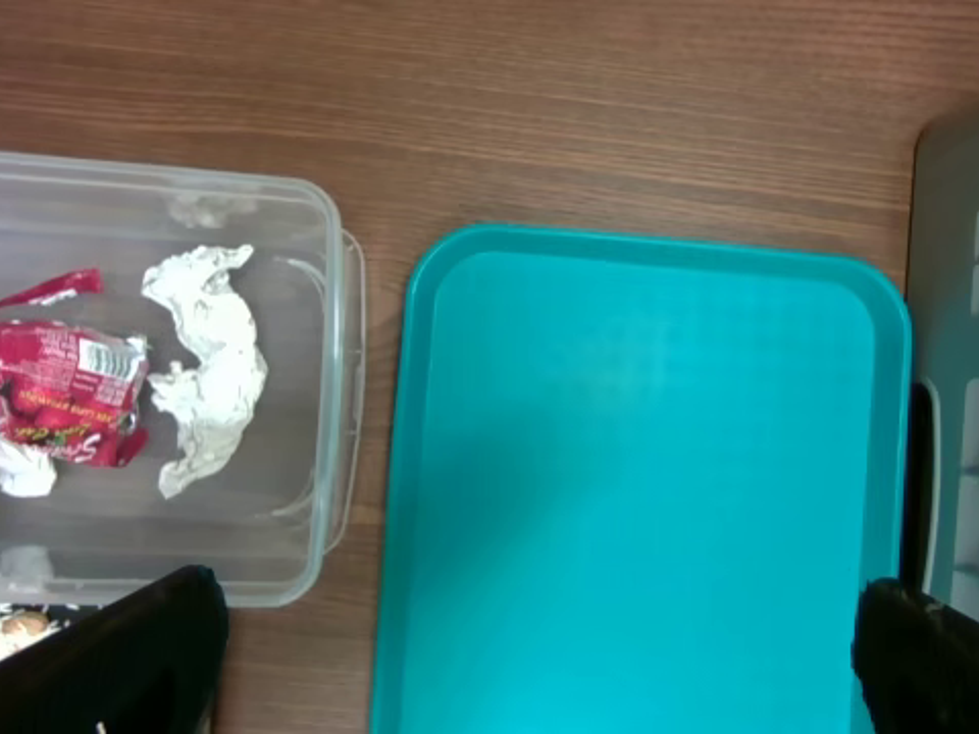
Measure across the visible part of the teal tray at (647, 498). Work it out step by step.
Real size: about 30.6 cm
Opposite edges: (390, 475), (900, 515)
Size in pixels = sqrt((900 - 390)^2 + (515 - 475)^2) = 512 px
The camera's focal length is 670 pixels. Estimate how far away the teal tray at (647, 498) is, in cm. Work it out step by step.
Distance from the camera = focal length * real size / size in pixels = 670 * 30.6 / 512 = 40.0 cm
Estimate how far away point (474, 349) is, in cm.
39.3
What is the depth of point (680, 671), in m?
0.397
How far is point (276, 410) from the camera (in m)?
0.380
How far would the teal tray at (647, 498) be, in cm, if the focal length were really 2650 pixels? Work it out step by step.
Distance from the camera = focal length * real size / size in pixels = 2650 * 30.6 / 512 = 158.4 cm
